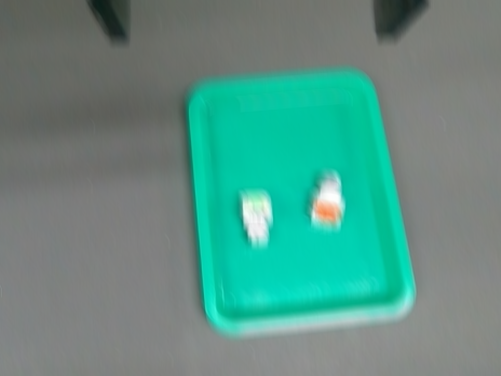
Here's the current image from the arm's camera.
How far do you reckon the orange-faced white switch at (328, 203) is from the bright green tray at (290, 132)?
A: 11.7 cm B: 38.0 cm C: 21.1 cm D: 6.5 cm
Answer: A: 11.7 cm
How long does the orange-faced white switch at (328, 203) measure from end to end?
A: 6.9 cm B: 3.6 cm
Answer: A: 6.9 cm
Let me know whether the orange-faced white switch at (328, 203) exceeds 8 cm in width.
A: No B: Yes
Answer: A: No
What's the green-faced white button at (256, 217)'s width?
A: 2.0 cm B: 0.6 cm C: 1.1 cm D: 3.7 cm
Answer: D: 3.7 cm
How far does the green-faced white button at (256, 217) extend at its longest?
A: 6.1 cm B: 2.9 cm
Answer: A: 6.1 cm
